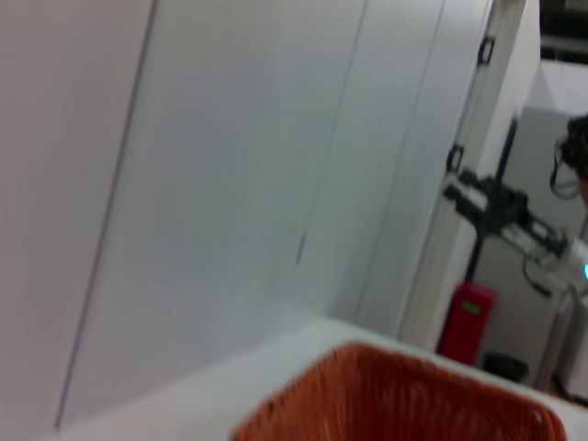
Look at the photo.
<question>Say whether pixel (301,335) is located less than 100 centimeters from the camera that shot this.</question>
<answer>yes</answer>
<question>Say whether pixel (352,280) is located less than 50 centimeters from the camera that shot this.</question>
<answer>no</answer>
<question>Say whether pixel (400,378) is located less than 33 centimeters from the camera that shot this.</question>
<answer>no</answer>
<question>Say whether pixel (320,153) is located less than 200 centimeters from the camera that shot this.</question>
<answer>yes</answer>
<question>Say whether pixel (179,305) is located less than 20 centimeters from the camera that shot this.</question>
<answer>no</answer>
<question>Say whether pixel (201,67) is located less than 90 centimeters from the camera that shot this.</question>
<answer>yes</answer>
